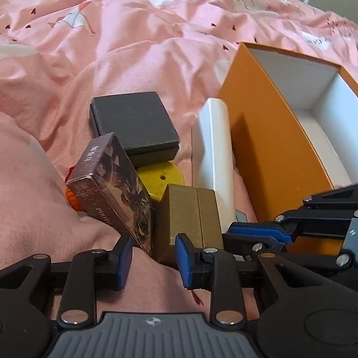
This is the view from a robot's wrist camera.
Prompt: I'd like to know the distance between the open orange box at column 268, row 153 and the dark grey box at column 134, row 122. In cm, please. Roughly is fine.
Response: ~14 centimetres

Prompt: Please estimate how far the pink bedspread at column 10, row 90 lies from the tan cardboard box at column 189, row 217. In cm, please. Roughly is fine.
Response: ~21 centimetres

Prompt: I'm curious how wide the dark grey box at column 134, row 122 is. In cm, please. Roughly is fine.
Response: ~8 centimetres

